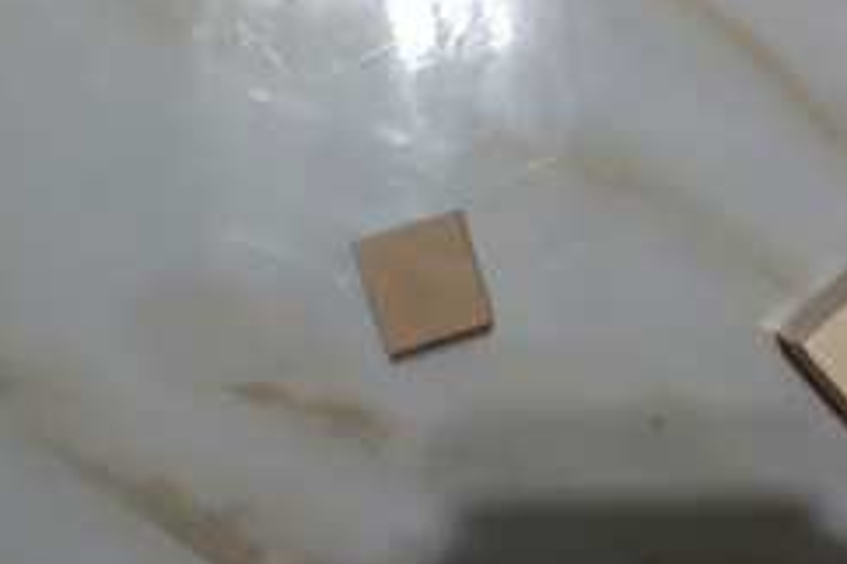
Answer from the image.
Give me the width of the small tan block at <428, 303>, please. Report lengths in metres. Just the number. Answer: 0.028
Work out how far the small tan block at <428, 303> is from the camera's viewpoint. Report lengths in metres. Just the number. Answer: 0.396
